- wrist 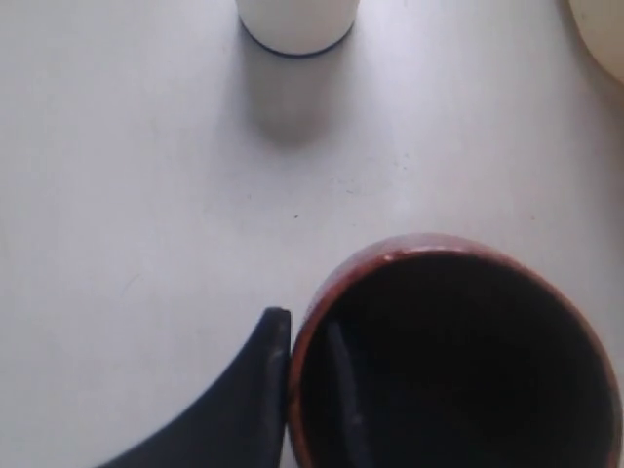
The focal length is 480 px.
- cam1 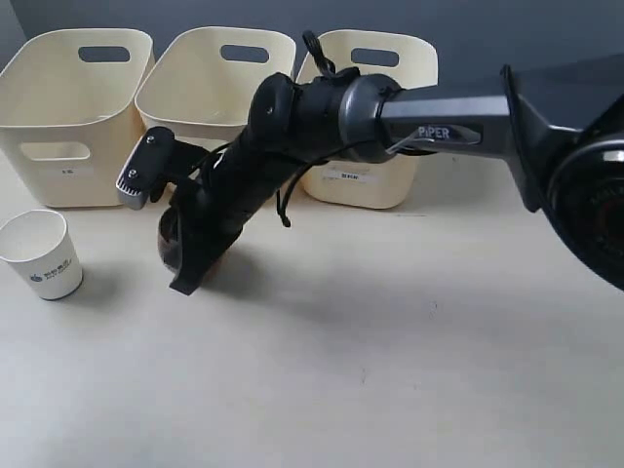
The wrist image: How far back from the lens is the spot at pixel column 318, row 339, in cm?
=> around 9.9 centimetres
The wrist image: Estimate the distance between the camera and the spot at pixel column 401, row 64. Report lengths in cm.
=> around 21.3 centimetres
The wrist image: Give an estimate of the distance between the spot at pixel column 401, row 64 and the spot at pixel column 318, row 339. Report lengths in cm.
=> around 15.1 centimetres
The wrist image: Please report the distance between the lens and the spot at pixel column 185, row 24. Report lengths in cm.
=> around 21.7 centimetres
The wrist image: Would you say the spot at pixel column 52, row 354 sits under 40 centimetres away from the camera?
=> yes
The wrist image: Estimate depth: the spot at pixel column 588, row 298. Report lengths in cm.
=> around 18.8 centimetres
